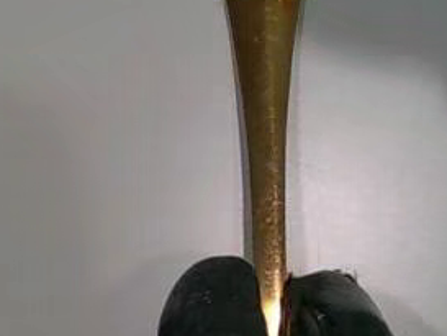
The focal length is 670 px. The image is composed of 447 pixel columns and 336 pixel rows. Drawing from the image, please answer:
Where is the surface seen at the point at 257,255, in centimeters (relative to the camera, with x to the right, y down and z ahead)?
(0.6, 1.5, 11.1)

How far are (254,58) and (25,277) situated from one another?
58 mm

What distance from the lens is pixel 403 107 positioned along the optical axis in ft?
0.417

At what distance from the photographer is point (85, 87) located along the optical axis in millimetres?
129

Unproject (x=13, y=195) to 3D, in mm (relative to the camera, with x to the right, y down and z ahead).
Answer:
(-37, 5, 118)

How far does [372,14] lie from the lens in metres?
0.138

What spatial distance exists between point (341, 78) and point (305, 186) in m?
0.025

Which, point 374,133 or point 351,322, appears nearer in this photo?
point 351,322

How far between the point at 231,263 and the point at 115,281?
0.019 metres

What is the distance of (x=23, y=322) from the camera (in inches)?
4.16

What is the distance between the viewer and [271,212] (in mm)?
114

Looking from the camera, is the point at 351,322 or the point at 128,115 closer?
the point at 351,322

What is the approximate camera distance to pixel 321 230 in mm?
113

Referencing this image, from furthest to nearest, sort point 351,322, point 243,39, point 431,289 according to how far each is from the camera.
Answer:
point 243,39 > point 431,289 > point 351,322

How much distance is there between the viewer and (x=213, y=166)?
0.390ft

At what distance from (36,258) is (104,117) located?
0.029 m

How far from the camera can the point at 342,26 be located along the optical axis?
136 millimetres
